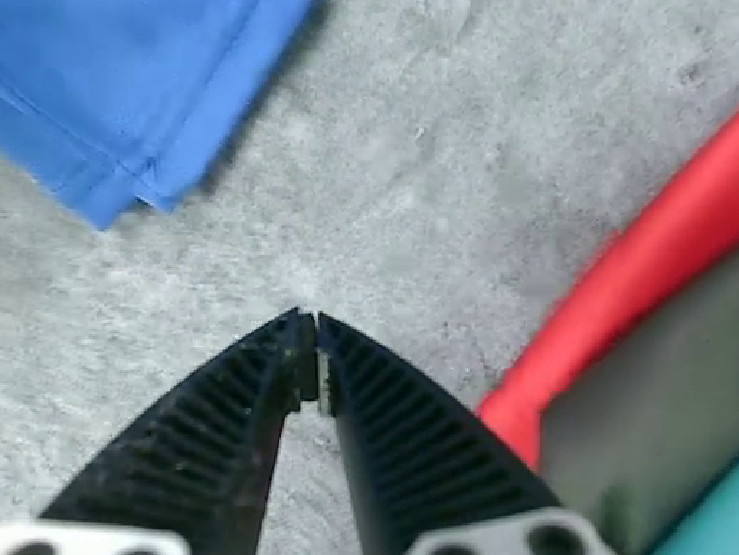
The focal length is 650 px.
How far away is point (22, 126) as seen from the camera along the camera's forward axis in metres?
0.169

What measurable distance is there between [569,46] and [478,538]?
0.413 ft

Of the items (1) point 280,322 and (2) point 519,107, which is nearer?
(1) point 280,322

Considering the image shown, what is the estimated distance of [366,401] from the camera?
0.354 feet

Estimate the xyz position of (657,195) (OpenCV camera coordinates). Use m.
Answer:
(0.077, -0.022, 0.177)

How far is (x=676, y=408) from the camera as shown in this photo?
150 millimetres

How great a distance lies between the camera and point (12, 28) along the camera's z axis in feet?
0.521

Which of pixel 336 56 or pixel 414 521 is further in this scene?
pixel 336 56

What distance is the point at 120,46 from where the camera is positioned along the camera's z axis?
161mm

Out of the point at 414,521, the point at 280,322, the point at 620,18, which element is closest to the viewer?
the point at 414,521

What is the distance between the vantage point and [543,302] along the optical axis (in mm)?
193

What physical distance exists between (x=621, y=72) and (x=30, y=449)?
0.215 metres

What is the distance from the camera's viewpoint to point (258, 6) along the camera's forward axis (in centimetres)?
15.6

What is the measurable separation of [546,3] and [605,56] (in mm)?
20

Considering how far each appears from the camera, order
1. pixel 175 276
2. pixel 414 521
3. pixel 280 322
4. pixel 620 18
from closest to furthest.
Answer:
pixel 414 521 < pixel 280 322 < pixel 620 18 < pixel 175 276

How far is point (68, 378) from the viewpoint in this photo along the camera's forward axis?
207mm

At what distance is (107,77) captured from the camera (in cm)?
16.4

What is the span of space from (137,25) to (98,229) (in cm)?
5.8

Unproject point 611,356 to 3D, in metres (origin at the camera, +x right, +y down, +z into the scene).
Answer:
(0.058, 0.019, 0.161)

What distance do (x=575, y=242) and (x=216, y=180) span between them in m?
0.101

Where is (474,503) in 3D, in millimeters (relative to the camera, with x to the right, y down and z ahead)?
(14, 29, 87)

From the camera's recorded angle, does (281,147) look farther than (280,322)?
Yes

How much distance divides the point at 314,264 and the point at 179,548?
0.387 feet
